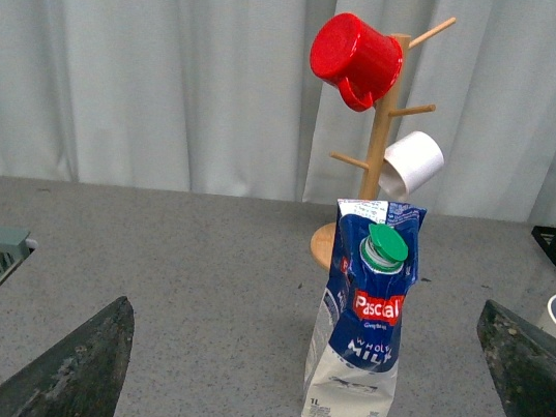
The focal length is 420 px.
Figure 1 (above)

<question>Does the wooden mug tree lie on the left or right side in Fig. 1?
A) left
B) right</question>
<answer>B</answer>
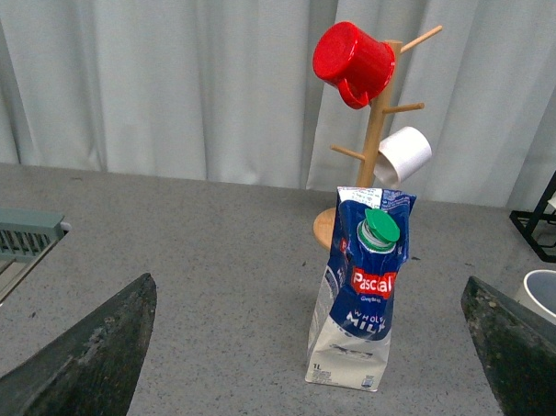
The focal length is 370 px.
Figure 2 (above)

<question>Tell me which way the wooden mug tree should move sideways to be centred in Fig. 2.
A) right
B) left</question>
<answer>B</answer>
